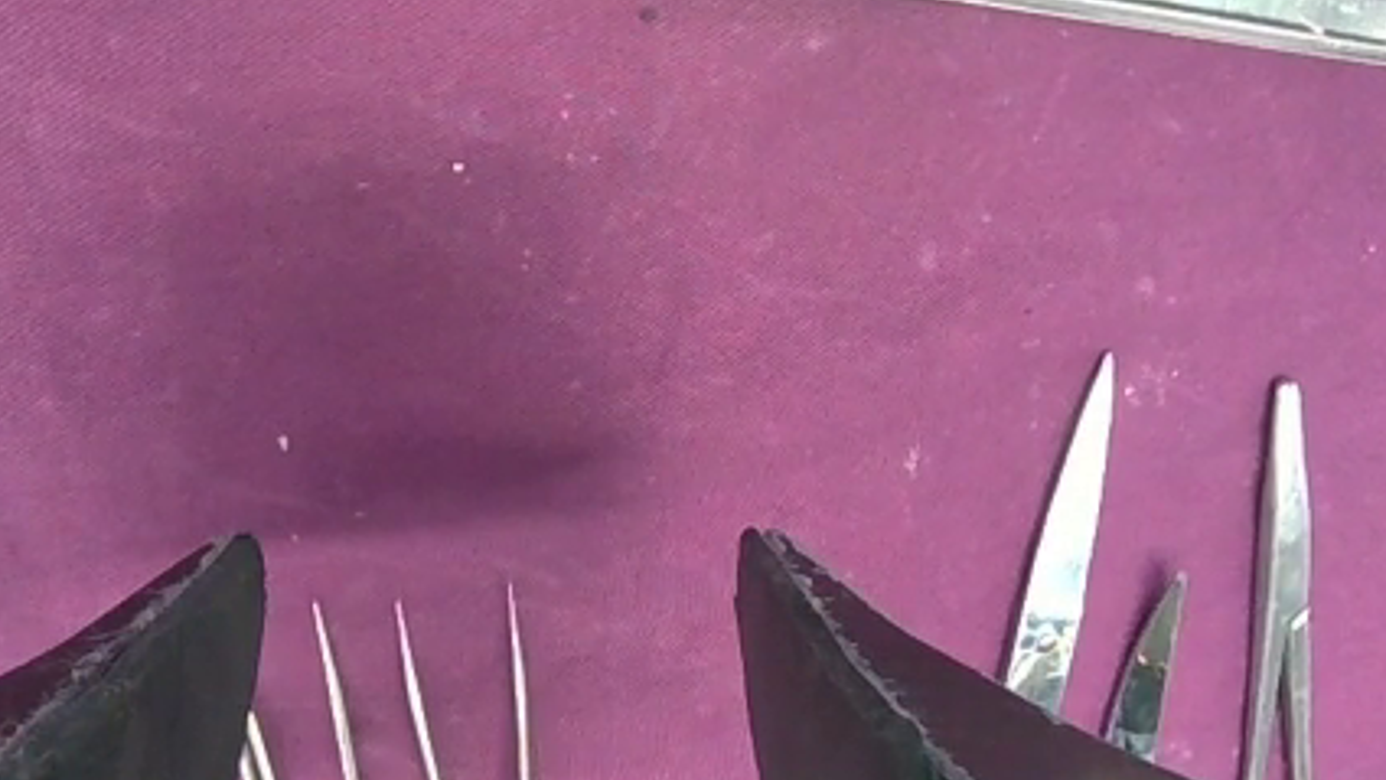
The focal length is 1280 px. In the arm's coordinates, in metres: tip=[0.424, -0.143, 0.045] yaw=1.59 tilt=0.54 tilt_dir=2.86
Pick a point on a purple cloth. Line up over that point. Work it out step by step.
Purple cloth: at (112, 99)
Where the gripper would land: (475, 454)
Gap right in the picture ≈ -0.043 m
Gap up in the picture ≈ 0.049 m
Picture right, in the arm's axes = (cos(yaw), sin(yaw)) = (cos(1.59), sin(1.59)) = (-0.019, 1.000)
Picture up, in the arm's axes = (-sin(yaw), cos(yaw)) = (-1.000, -0.019)
Move = gap right × picture right + gap up × picture up = -0.043 × (-0.019, 1.000) + 0.049 × (-1.000, -0.019) = (-0.048, -0.044) m
Target = tip + move = (0.424, -0.143) + (-0.048, -0.044) = (0.376, -0.187) m
Length of the move = √((-0.048)² + (-0.044)²) = 0.065 m
Lined up before moving (within 0.02 m)? 0.065 ≥ 0.02, so no
